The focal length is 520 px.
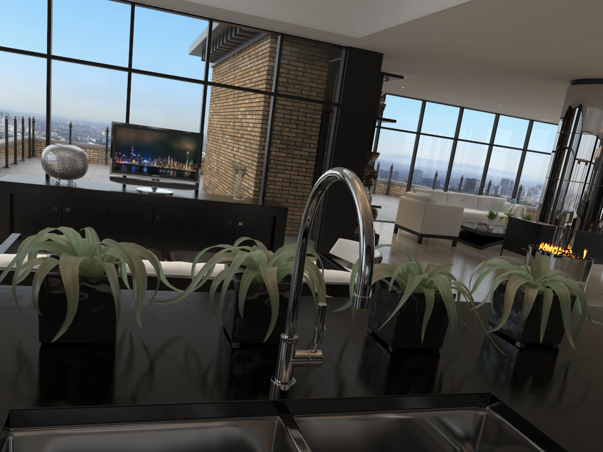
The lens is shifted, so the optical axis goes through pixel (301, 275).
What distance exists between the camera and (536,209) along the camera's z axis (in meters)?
13.1

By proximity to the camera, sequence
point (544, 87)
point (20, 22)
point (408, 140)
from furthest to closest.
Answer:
point (408, 140), point (544, 87), point (20, 22)

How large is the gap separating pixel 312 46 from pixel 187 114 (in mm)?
1783

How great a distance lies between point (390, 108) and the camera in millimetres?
11202

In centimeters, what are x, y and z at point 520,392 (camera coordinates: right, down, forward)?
(46, 25, 110)

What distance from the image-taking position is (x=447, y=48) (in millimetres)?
5855

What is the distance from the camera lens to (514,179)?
500 inches

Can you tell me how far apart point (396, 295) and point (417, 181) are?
11177mm

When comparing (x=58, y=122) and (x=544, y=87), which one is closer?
(x=58, y=122)

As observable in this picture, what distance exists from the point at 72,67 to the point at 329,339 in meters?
5.74

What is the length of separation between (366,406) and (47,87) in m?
5.97

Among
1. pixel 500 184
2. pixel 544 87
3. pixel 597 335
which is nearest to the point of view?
pixel 597 335

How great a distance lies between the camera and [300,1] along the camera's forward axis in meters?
5.66

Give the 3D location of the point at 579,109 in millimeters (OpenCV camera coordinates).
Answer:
(3502, -2098, 6542)

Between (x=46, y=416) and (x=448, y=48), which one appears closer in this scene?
(x=46, y=416)

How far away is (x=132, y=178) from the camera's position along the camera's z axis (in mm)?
5791

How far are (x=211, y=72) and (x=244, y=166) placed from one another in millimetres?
1217

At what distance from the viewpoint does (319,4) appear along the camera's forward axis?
573cm

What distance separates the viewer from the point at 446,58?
21.1 feet

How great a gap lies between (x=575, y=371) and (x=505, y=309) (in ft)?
0.71

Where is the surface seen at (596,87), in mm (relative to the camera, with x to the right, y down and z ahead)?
(3614, -2307, 6362)

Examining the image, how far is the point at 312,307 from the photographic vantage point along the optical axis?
147 cm

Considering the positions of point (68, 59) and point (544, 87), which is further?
point (544, 87)
